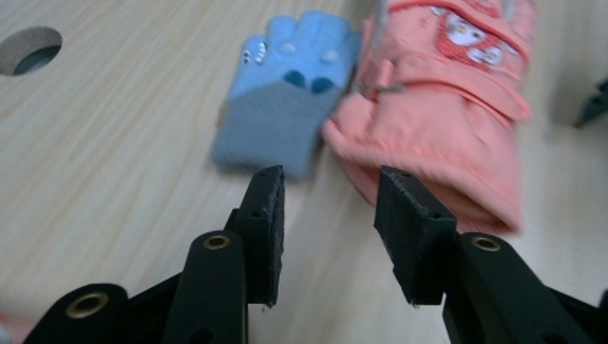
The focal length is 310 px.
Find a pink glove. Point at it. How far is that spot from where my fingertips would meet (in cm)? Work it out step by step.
Where the fingertips would meet: pixel (332, 189), depth ≈ 11.2 cm
Pink glove: pixel (429, 118), depth ≈ 12.9 cm
Forward = object depth - fingertip depth = 12.9 - 11.2 = 1.7 cm
Right of the fingertips ≈ 4.2 cm
Down from the fingertips ≈ -2.9 cm
Straight-line distance = √(forward² + right² + down²) = √(1.7² + 4.2² + (-2.9)²) = 5.4 cm
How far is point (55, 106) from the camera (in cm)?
20.1
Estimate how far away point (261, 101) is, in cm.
18.3
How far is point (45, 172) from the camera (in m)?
0.180
